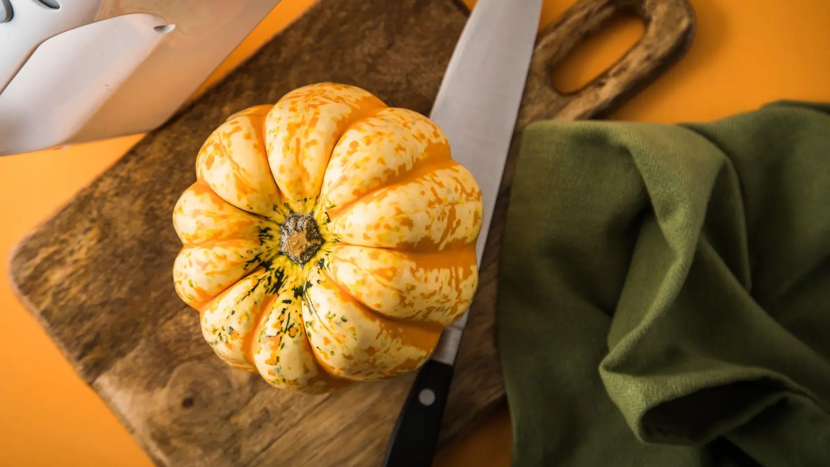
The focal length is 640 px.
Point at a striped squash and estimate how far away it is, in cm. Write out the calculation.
Pixel: (327, 237)
Opposite edges: (203, 317), (452, 160)
Size in pixels = √((452 − 203)² + (317 − 160)²) = 294 px
Real size ≈ 13.0 cm
Distance = focal length × real size ÷ size in pixels = 640 × 13.0 ÷ 294 = 28.3 cm
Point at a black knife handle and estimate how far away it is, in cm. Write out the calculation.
Pixel: (420, 418)
Opposite edges: (402, 466), (441, 362)
Size in pixels = √((441 − 402)² + (466 − 362)²) = 111 px
Real size ≈ 5.8 cm
Distance = focal length × real size ÷ size in pixels = 640 × 5.8 ÷ 111 = 33.4 cm
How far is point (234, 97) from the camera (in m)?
0.382
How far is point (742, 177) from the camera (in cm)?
34.6
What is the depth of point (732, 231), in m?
0.338
